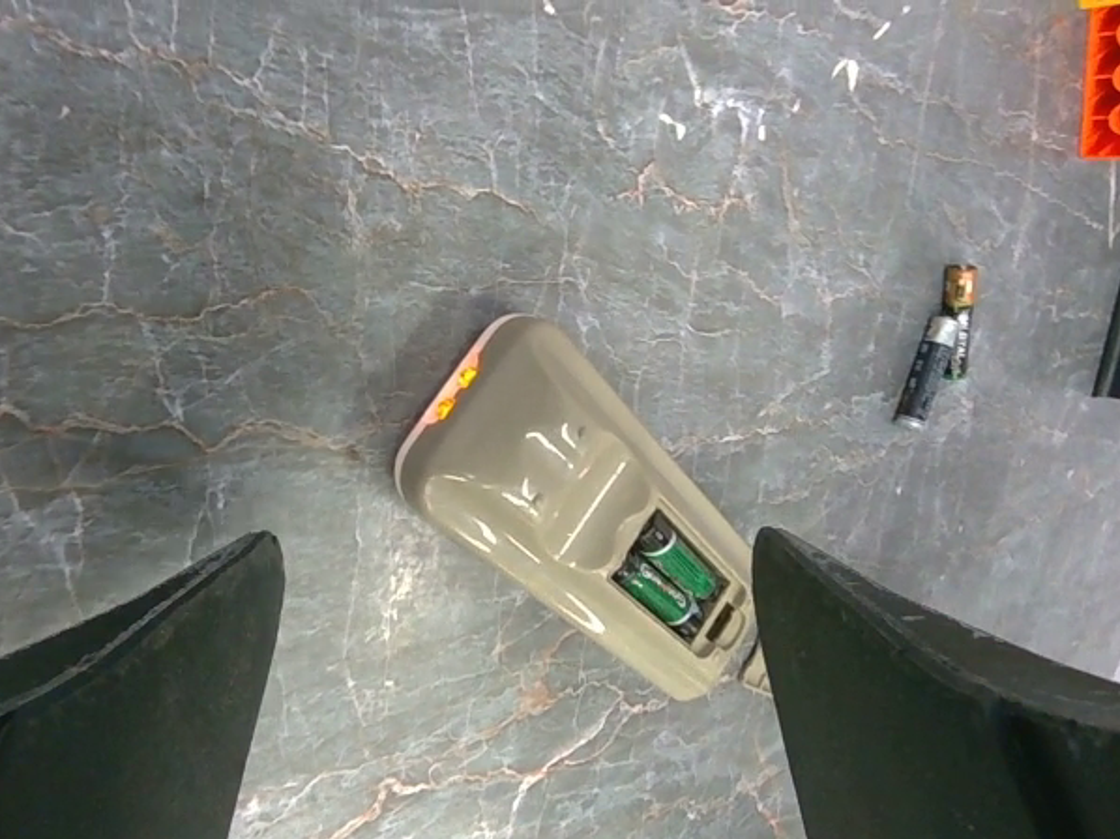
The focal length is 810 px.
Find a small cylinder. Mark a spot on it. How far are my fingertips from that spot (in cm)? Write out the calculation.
Where the fingertips would meet: at (515, 553), depth ≈ 14.9 cm
Small cylinder: at (935, 351), depth ≈ 29.1 cm
Ahead = object depth − fingertip depth = 29.1 − 14.9 = 14.2 cm
Right of the fingertips ≈ 15.0 cm
Down from the fingertips ≈ -5.5 cm
Distance = √(ahead² + right² + down²) = √(14.2² + 15.0² + (-5.5)²) = 21.4 cm
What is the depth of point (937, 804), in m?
0.083
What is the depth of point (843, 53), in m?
0.227
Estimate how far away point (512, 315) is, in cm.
17.1
